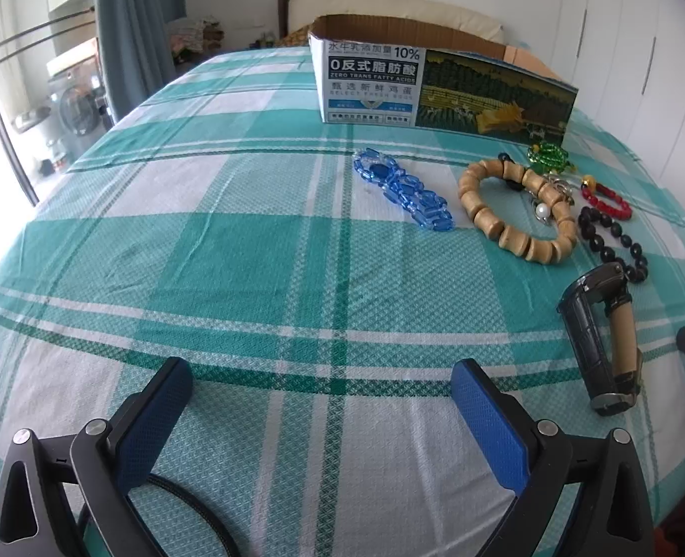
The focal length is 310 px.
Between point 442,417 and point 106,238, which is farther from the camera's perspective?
point 106,238

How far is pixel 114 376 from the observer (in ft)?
0.33

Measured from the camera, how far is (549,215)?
18.1 cm

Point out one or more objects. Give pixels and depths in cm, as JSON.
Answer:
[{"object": "bedsheet", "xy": [272, 242], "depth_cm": 15.4}]

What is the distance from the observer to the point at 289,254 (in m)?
0.15

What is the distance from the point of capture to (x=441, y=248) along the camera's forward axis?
15.8cm

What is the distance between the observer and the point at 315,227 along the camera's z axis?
162mm

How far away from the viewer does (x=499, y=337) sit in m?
0.12

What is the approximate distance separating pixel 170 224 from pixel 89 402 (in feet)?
0.36

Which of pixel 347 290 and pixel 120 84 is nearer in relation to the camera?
pixel 347 290

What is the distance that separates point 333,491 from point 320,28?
0.44 metres

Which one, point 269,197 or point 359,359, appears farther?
point 269,197

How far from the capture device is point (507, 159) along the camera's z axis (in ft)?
0.68

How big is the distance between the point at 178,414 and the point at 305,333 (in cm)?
5.9

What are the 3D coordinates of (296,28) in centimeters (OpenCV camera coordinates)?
(-29.7, -180.8, 167.5)

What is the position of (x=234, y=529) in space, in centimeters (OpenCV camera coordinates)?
(-3.3, 8.3, 7.2)

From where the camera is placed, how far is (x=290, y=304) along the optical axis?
13.1cm

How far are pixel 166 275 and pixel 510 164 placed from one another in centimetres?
23.1
